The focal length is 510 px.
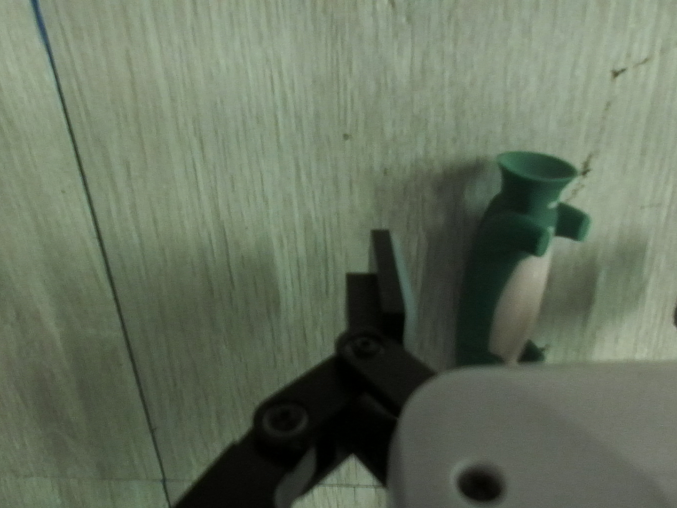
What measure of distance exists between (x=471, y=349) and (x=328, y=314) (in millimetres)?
51

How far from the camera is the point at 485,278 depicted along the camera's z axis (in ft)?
0.513

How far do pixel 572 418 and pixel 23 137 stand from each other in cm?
17.7

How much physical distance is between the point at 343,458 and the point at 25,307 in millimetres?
147

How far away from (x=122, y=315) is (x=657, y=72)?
193 mm

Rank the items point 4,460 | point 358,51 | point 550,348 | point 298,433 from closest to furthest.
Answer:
1. point 298,433
2. point 358,51
3. point 550,348
4. point 4,460

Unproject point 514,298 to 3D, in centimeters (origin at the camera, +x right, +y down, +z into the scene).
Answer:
(5.3, 1.3, 15.4)

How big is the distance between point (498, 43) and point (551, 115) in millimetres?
26

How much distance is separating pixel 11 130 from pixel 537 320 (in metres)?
0.188

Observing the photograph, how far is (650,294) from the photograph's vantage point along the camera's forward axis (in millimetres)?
171

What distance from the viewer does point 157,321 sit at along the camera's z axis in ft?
0.625

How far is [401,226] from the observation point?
16.8 cm

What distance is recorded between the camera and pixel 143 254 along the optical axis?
0.180 m

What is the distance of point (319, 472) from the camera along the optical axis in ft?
0.343

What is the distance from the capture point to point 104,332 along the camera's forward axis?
7.66 inches

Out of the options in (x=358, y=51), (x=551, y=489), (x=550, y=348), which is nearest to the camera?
(x=551, y=489)

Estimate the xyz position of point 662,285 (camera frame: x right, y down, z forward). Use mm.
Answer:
(108, 10, 170)

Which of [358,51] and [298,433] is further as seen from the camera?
[358,51]

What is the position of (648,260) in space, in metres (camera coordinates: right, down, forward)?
(0.101, 0.002, 0.167)

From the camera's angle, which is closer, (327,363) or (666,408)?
(666,408)

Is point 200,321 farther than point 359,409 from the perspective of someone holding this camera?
Yes

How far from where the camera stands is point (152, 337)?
0.636 feet

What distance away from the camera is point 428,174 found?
16.1 cm
